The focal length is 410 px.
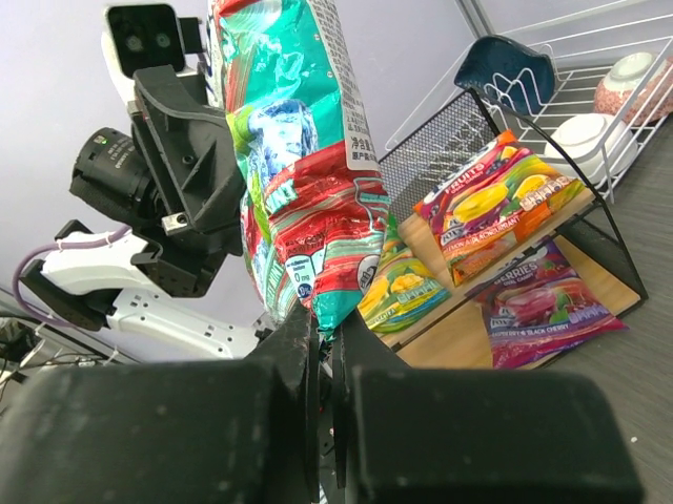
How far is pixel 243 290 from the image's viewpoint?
0.881 meters

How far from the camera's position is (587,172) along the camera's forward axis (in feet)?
1.563

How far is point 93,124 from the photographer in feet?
2.224

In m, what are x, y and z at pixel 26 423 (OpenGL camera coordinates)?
(-0.024, -0.013, -0.031)

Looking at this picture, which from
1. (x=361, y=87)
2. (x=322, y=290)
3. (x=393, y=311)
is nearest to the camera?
(x=322, y=290)

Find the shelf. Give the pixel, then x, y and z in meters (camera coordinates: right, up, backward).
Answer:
[462, 335], at (0.158, -0.107, -0.525)

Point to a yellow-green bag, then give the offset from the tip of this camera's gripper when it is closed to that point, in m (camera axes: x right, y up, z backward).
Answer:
(404,289), offset (0.064, -0.017, -0.232)

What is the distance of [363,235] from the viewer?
0.117m

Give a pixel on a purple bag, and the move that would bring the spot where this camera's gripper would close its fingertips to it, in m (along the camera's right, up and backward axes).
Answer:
[541,305], offset (0.221, -0.040, -0.291)

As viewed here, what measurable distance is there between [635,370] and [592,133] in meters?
0.288

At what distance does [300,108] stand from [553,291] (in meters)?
0.417

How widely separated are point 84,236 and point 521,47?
0.695 meters

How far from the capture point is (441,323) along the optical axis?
558 millimetres

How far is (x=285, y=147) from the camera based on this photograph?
0.393ft

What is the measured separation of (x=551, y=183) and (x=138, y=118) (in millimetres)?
307

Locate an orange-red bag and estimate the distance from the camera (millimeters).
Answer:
(494, 198), 366 millimeters

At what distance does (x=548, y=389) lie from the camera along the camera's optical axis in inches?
1.28

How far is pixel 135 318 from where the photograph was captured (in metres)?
0.520

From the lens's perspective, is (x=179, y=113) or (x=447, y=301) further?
(x=447, y=301)

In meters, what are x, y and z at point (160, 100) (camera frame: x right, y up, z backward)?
(-0.096, 0.082, -0.220)

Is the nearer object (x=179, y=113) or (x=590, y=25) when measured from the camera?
(x=179, y=113)
